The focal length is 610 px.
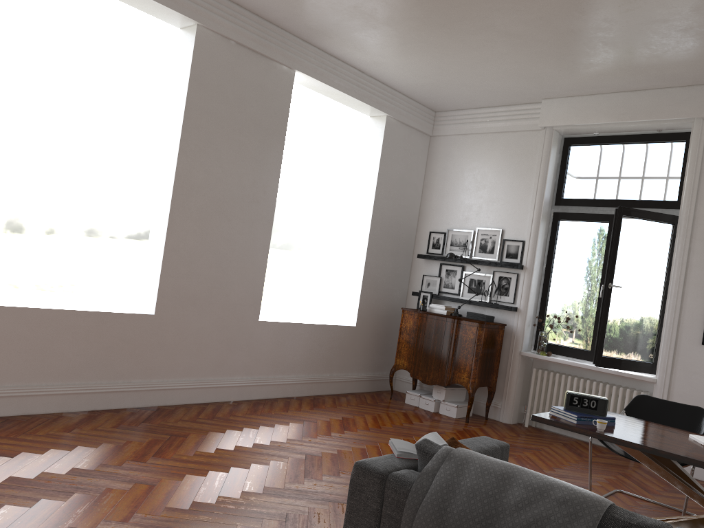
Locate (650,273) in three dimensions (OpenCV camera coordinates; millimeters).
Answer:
(3256, -36, 6643)

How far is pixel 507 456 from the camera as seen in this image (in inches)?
143

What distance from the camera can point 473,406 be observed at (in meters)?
7.62

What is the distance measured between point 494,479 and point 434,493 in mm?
261

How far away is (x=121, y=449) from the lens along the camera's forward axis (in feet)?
14.6

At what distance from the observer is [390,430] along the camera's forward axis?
627 centimetres

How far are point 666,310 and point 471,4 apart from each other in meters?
3.74

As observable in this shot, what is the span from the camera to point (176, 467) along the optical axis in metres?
4.26

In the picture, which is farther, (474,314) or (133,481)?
(474,314)

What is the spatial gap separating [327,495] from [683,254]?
15.0 feet

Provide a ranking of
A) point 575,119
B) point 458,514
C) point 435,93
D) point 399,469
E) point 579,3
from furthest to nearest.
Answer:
point 435,93 > point 575,119 > point 579,3 > point 399,469 > point 458,514

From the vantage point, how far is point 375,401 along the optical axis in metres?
7.67

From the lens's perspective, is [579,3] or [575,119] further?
[575,119]

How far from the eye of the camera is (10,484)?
11.7 feet

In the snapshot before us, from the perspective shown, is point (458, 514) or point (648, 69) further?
point (648, 69)

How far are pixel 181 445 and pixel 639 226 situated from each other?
5.17m

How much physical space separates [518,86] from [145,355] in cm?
510

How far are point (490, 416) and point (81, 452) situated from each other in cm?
497

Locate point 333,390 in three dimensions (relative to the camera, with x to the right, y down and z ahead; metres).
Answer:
(-0.24, 1.43, 7.71)

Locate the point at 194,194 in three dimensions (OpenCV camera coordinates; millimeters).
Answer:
(-1529, -809, 5933)

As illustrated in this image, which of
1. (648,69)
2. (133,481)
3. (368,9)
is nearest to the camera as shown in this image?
(133,481)

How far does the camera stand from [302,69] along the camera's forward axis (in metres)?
6.73

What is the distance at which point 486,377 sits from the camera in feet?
24.1
